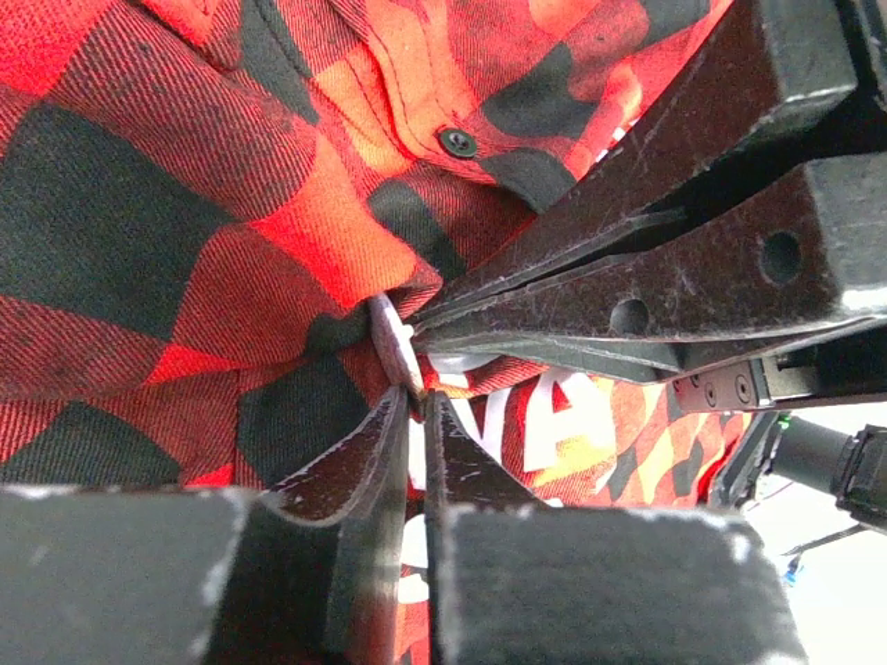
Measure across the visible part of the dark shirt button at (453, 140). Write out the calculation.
Actual size ≈ 1.3 cm
Edges: (439, 131), (475, 155)
Size in pixels = √((475 − 439)² + (155 − 131)²) = 43 px
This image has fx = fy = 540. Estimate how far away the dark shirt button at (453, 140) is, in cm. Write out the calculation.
Distance = focal length × actual size ÷ size in pixels = 540 × 1.3 ÷ 43 = 16.3 cm
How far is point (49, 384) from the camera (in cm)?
10.2
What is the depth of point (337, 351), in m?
0.157
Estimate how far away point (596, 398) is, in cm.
18.4
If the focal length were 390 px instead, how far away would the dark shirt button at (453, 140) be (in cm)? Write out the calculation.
Distance = focal length × actual size ÷ size in pixels = 390 × 1.3 ÷ 43 = 11.8 cm
